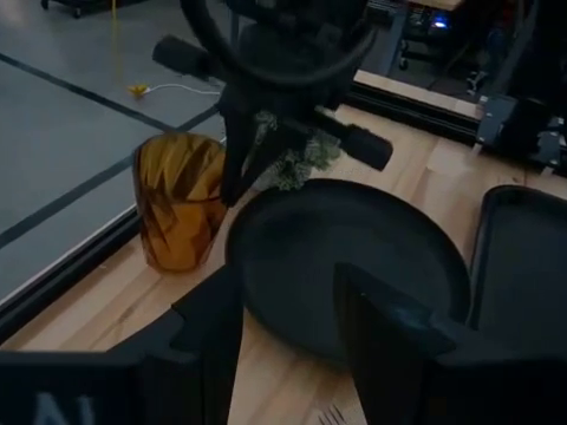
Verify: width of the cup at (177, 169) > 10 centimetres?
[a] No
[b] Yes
a

